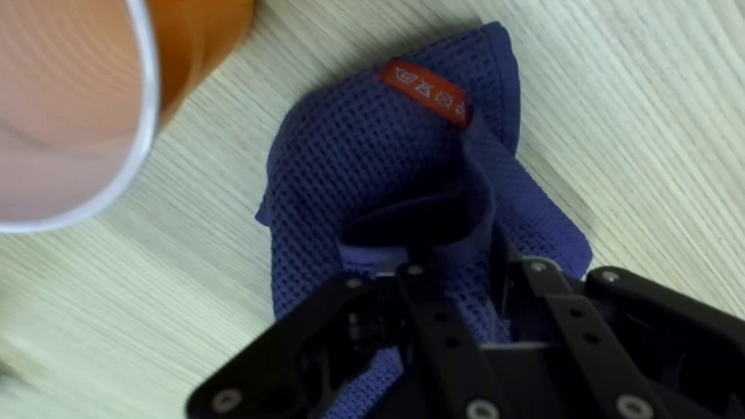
[request] Not the length, the width: how wide is the red label at pixel <426, 92>? In millimeters, please. No need to be exact.
[reply] Approximately 12 millimetres.
[request] Give me the range from the camera to the dark blue cloth at pixel <349, 174>. In millimeters, please. No need to be exact.
[reply] Approximately 181 millimetres.
[request] How far off is the red label at pixel <426, 92> from the dark blue cloth at pixel <349, 174>? In millimeters, please. No need to be exact.
[reply] Approximately 46 millimetres.
[request] Tell me how far into the scene the red label at pixel <426, 92> sits, measured from the camera. In millimeters, please. No need to be exact.
[reply] Approximately 165 millimetres.
